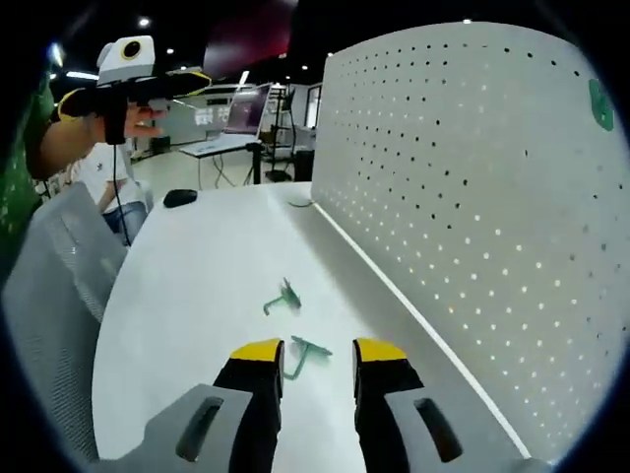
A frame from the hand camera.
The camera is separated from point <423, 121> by 184 millimeters.
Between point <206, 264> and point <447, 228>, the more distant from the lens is point <206, 264>.
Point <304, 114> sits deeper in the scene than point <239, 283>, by 5993 millimeters.
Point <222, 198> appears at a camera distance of 501 millimeters.
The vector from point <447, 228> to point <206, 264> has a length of 324 millimeters.
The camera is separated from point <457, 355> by 177 millimeters.
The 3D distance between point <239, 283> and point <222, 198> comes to 328 millimeters.
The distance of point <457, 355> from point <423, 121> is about 272 millimeters.
